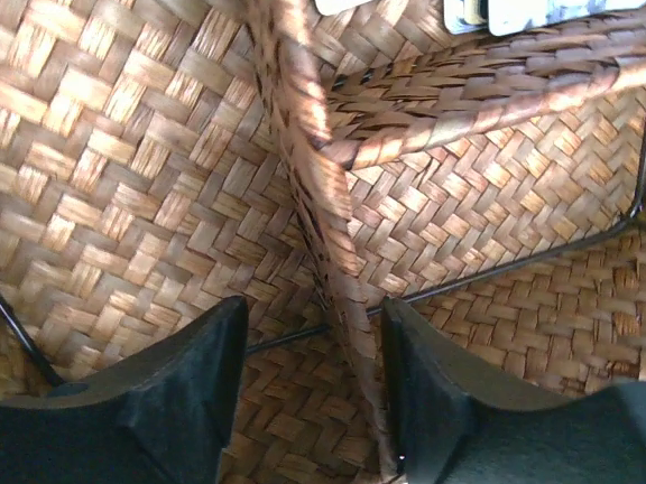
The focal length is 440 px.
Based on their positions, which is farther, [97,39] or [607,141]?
[607,141]

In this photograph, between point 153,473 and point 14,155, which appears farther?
point 14,155

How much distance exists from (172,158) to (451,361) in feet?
0.35

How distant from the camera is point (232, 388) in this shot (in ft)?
0.42

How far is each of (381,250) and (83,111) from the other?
11.5cm

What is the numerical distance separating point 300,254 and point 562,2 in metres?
0.13

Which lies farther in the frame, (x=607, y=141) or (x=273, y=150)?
(x=607, y=141)

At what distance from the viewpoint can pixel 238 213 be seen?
15.9 centimetres

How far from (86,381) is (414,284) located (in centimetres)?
13.9

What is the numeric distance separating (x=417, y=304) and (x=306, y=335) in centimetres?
5.0

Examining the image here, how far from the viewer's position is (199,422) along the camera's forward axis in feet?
0.32

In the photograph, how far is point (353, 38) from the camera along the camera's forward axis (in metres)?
0.14

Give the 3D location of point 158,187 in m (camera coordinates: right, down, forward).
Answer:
(-0.055, -0.018, 0.148)

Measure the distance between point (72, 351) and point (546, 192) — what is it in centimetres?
20.4

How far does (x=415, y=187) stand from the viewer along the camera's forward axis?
0.17m

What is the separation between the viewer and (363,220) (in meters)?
0.17

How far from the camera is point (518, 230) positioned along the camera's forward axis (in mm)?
192

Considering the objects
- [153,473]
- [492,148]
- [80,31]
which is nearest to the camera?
[153,473]

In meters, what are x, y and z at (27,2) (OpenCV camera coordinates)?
(-0.080, -0.065, 0.121)

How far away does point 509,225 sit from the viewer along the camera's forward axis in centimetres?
19.0

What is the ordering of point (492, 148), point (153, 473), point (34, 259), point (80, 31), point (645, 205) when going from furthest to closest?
point (645, 205) > point (492, 148) > point (34, 259) > point (80, 31) > point (153, 473)

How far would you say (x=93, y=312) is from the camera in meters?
0.16

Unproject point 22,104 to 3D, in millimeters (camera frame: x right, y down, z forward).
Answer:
(-88, -40, 131)
